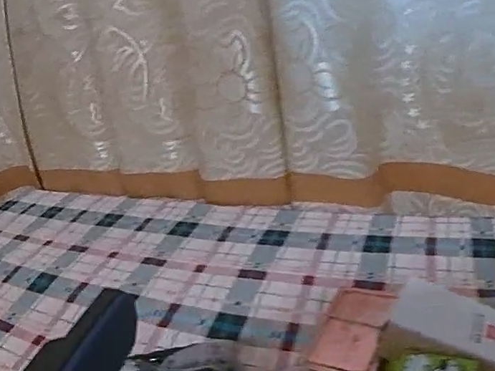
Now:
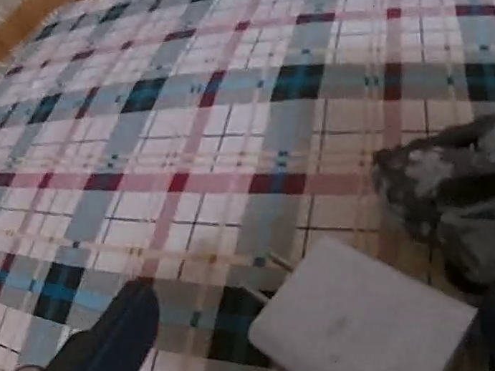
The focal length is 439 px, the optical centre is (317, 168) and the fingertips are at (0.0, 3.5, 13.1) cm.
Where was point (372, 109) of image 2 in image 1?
[148, 329]
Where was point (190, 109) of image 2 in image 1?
[60, 301]
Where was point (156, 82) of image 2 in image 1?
[51, 276]
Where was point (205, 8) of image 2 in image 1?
[101, 233]
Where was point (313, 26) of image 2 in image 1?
[149, 267]
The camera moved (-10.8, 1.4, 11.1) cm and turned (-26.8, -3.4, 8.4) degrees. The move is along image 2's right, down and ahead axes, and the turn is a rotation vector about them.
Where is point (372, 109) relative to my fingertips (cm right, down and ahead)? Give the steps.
Match in image 1: (148, 329)
Lens distortion: too large to triangulate
Estimated depth: about 17.3 cm
Right of the camera = (x - centre x) * depth / focal length = (372 - 317) * 17.3 / 439 = 2.2 cm
Down from the camera = (y - centre y) * depth / focal length = (109 - 168) * 17.3 / 439 = -2.3 cm
Offset = (right, down, depth) - fingertips = (2.2, -2.3, 17.3) - (0.0, 3.5, 13.1) = (2.2, -5.8, 4.2) cm
Would closing now pinch that exact spot? no
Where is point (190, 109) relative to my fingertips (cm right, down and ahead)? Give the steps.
Match in image 1: (60, 301)
Lens distortion: too large to triangulate
Estimated depth: about 19.6 cm
Right of the camera: about -5.9 cm
Down from the camera: about -2.7 cm
Offset = (right, down, depth) - fingertips = (-5.9, -2.7, 19.6) - (0.0, 3.5, 13.1) = (-5.9, -6.2, 6.5) cm
Would closing now pinch that exact spot? no
